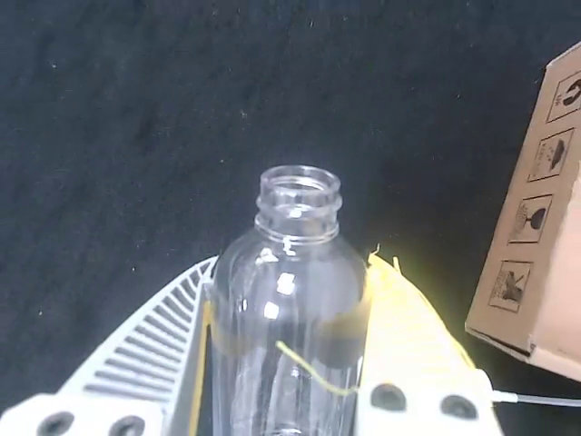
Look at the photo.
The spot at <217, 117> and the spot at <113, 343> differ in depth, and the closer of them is the spot at <113, 343>.
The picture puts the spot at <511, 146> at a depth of 21.4cm.
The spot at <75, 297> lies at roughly 20.3cm from the camera.
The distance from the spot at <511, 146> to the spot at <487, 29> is 6.4cm.
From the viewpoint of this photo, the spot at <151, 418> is 7.2cm away.
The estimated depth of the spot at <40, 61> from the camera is 21.4cm.
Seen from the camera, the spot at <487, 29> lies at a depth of 22.0cm.
